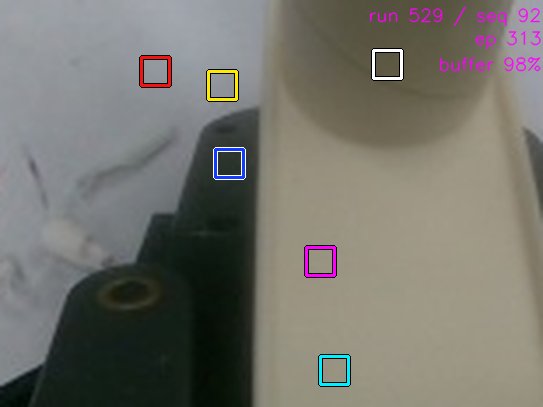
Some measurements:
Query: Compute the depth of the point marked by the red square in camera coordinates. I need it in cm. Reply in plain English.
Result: Judging by eye, the point marked by the red square is 18.8 centimeters from the camera.
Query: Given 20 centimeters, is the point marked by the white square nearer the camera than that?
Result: yep
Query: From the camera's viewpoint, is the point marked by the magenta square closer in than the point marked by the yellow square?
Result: yep
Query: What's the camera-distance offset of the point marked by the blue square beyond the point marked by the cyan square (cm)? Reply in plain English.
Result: The distance from the camera to the point marked by the blue square exceeds that to the point marked by the cyan square by 2.4 centimeters.
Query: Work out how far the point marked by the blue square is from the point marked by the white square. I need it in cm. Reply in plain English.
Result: The distance from the point marked by the blue square to the point marked by the white square is 2.3 centimeters.
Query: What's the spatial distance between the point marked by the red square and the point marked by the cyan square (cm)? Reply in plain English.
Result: A straight line from the point marked by the red square to the point marked by the cyan square would be 13.0 centimeters long.
